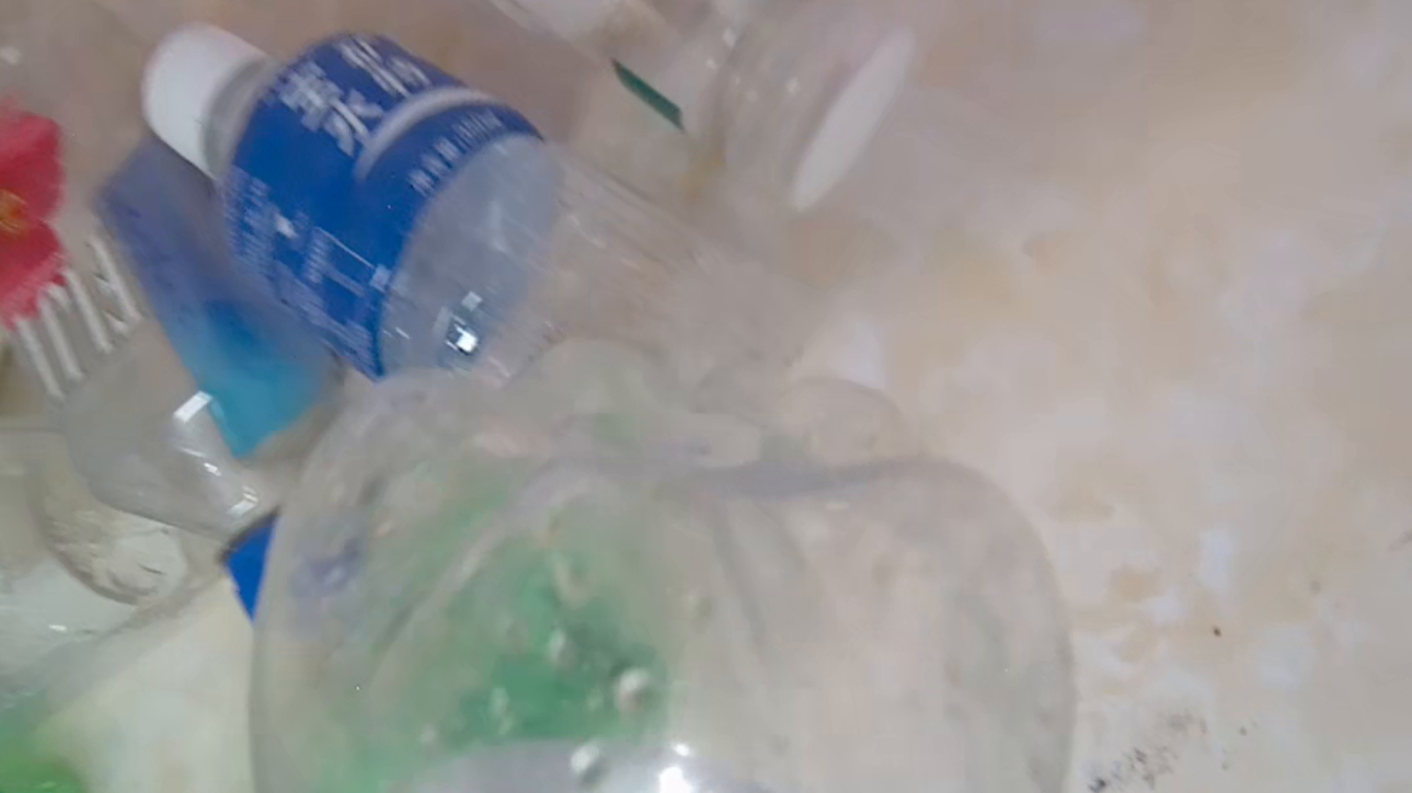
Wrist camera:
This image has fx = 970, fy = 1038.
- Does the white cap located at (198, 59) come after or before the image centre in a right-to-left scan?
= after
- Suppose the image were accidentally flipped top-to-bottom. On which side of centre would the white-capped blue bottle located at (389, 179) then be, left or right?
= left
